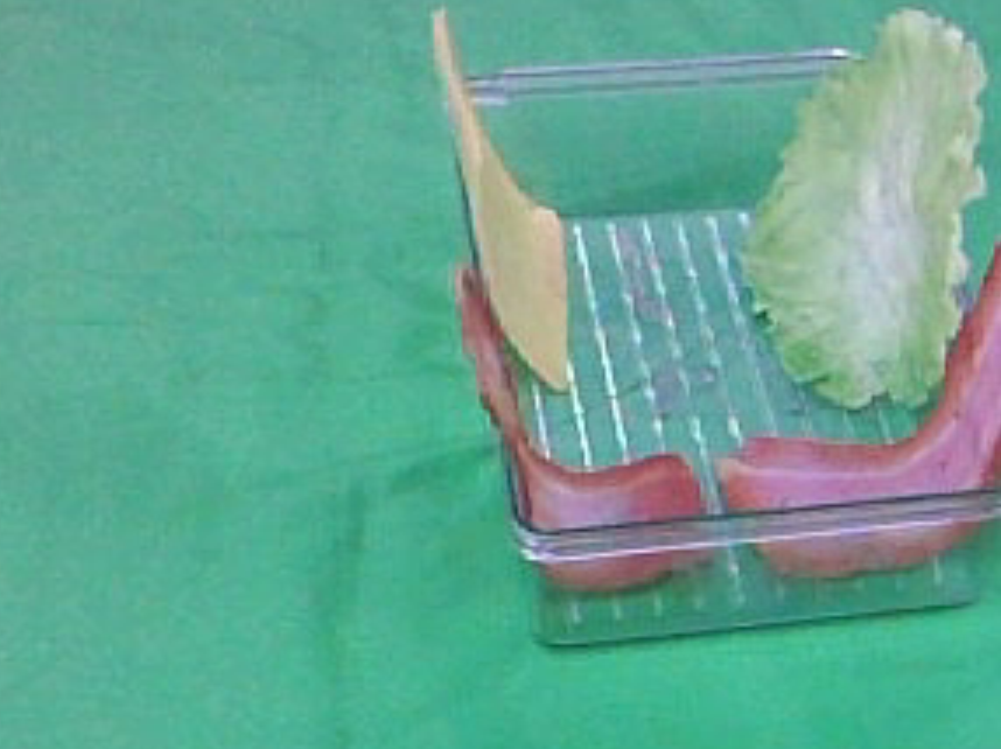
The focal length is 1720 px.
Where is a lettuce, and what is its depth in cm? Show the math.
Location: (855, 260)
Edges: (829, 398), (900, 13)
Apparent size = sqrt((900 - 829)^2 + (398 - 13)^2) = 391 px
Actual size: about 10.9 cm
Depth = focal length * actual size / apparent size = 1720 * 10.9 / 391 = 47.9 cm
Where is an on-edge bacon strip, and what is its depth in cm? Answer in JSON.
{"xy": [652, 488], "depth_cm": 44.0}
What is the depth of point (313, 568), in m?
0.460
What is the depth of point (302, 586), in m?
0.457
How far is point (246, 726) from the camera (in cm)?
42.8
